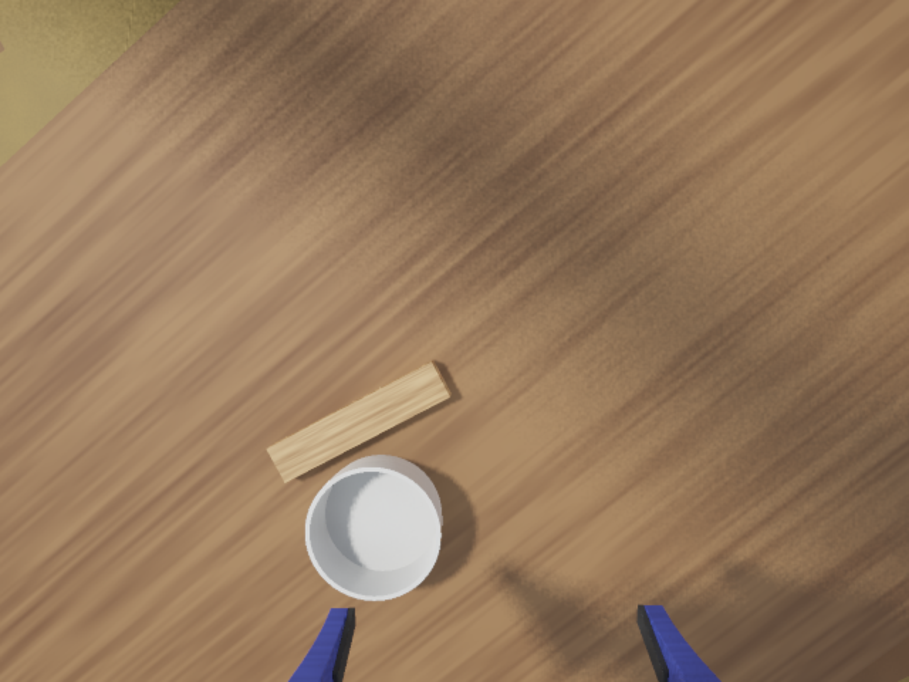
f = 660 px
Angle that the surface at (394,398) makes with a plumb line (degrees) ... 90
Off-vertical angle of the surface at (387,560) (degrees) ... 90
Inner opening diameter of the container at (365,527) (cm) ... 4.1
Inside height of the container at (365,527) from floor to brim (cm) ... 1.8
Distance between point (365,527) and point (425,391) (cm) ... 5.3
